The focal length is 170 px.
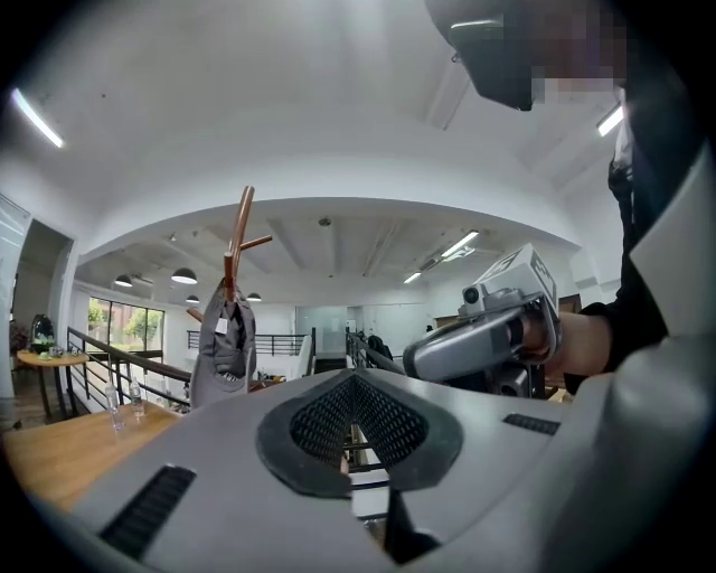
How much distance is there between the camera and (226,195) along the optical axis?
41.03 inches

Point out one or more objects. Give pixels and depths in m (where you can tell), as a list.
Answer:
- dark railing [124, 368]
- brown wooden coat stand [237, 238]: 0.369 m
- wooden table [67, 439]
- grey cap [223, 351]: 0.277 m

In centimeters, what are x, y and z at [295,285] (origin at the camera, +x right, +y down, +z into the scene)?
(-240.1, 0.1, 665.3)

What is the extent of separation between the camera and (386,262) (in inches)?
221.00

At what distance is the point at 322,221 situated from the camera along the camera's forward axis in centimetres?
237.7

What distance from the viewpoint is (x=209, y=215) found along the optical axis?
3.481 ft

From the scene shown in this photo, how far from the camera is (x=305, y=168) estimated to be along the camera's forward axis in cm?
116.0

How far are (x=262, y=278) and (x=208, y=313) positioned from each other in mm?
7110

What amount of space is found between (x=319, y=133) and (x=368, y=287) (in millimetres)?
6003

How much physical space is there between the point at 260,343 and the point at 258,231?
15.478 feet

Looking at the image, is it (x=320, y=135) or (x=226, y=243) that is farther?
(x=226, y=243)

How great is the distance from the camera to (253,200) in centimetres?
104.9

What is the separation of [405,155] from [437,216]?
0.648 m

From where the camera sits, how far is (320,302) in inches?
264.81

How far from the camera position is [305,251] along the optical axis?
515.4 centimetres

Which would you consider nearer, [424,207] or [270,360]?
[424,207]

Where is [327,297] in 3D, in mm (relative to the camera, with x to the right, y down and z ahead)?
(-1128, 455, 6777)
